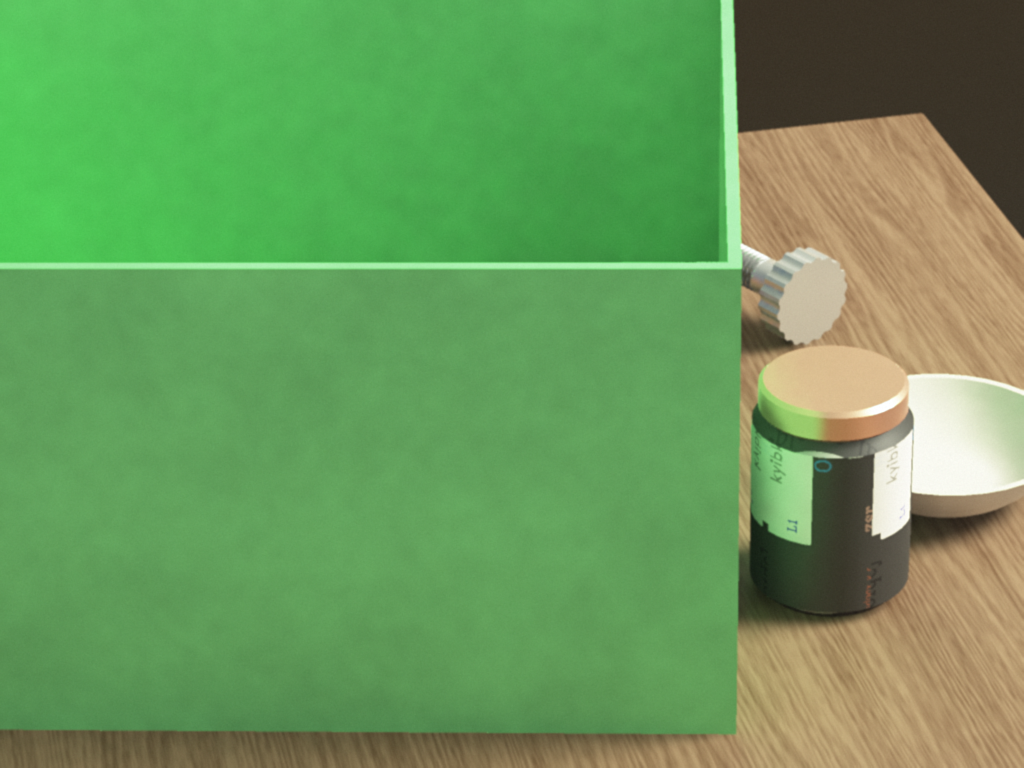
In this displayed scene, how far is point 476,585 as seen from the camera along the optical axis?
142.5cm

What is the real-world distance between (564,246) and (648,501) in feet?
0.98

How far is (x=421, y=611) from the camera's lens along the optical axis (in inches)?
56.37

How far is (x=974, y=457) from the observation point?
1.65 m

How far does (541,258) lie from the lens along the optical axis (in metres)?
1.68

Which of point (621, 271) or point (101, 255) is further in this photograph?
point (101, 255)

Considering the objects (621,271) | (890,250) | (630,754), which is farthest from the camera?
(890,250)

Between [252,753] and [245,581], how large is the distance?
3.02 inches

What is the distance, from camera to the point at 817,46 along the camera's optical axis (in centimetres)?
433.6

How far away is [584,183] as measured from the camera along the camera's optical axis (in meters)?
1.66

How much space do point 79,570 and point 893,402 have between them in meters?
0.36

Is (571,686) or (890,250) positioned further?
(890,250)

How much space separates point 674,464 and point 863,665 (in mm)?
164

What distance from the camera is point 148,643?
144.5 centimetres

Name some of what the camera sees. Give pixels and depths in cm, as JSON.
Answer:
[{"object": "bolt", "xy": [795, 292], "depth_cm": 174.5}]

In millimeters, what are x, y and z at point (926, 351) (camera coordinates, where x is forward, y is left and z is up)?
(1756, -212, 17)

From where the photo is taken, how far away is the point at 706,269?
1.35 meters

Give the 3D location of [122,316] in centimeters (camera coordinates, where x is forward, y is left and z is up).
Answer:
(137.2, 15.6, 2.7)
